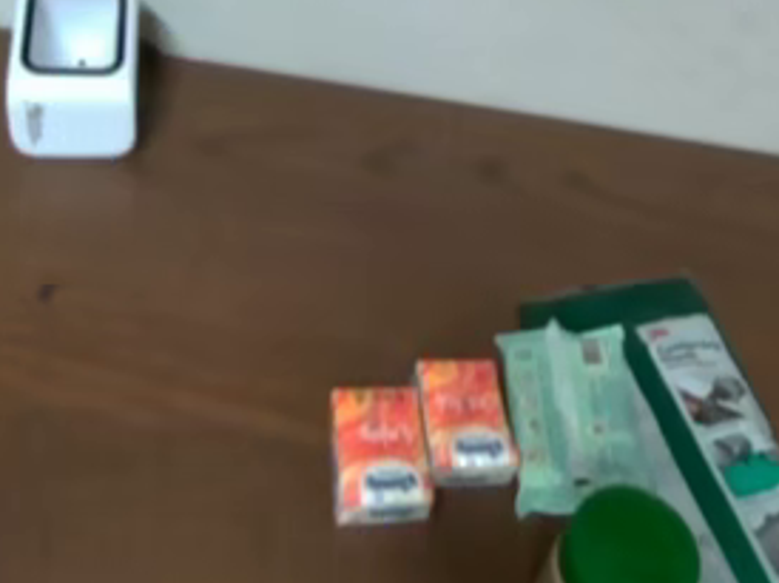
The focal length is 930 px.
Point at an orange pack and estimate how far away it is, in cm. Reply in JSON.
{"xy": [382, 473], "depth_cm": 51.7}
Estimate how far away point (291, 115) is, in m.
0.78
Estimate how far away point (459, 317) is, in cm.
64.5
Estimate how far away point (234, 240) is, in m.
0.66
